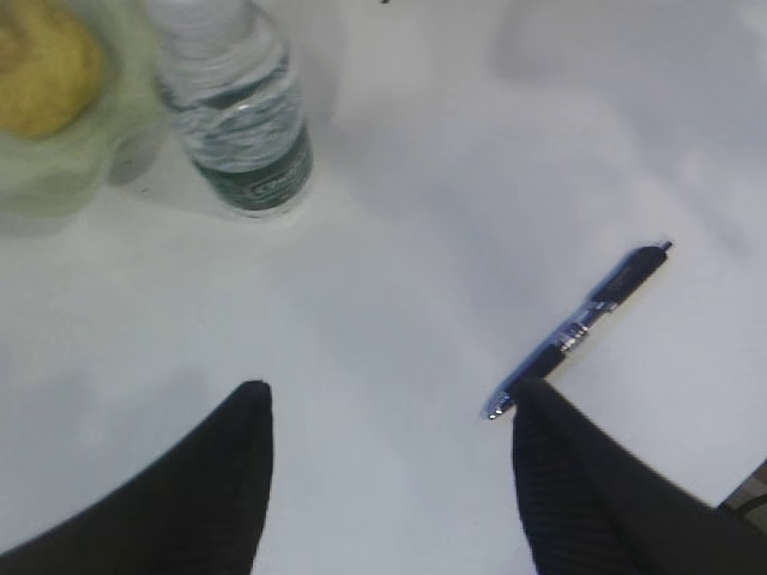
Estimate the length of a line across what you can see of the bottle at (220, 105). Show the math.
True size ≈ 5.3 cm
Opposite edges: (170, 115), (298, 90)
Apparent size = √((298 - 170)² + (115 - 90)²) = 130 px
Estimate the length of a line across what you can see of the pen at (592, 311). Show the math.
True size ≈ 14.5 cm
Opposite edges: (488, 417), (661, 243)
Apparent size = √((661 - 488)² + (417 - 243)²) = 245 px
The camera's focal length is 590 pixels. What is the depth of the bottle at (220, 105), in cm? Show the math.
Distance = focal length · true size / apparent size = 590 · 5.3 / 130 = 24.1 cm
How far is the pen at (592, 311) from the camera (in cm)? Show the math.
Distance = focal length · true size / apparent size = 590 · 14.5 / 245 = 34.9 cm
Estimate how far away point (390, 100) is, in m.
0.361
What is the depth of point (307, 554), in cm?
30.4
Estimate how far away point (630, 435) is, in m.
0.323
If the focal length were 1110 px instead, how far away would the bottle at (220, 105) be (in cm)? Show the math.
Distance = focal length · true size / apparent size = 1110 · 5.3 / 130 = 45.3 cm
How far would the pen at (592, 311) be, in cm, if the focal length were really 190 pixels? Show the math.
Distance = focal length · true size / apparent size = 190 · 14.5 / 245 = 11.2 cm
